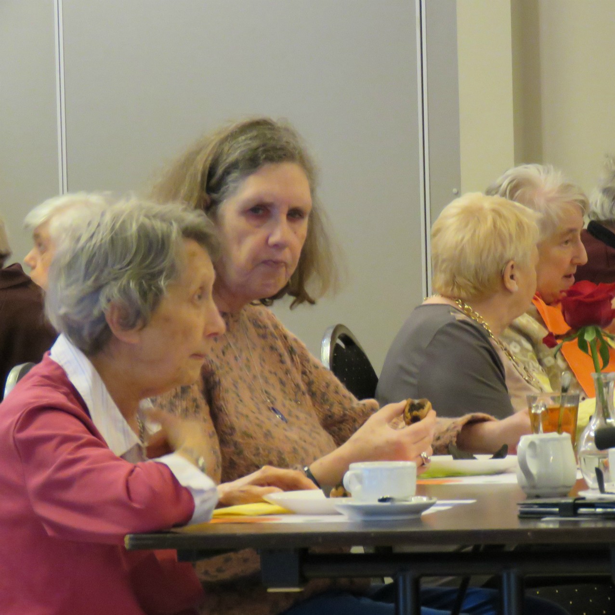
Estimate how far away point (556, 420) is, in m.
5.356
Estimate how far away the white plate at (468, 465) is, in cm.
545.1
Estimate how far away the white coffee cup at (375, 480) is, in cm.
486.9
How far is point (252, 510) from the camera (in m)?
4.993
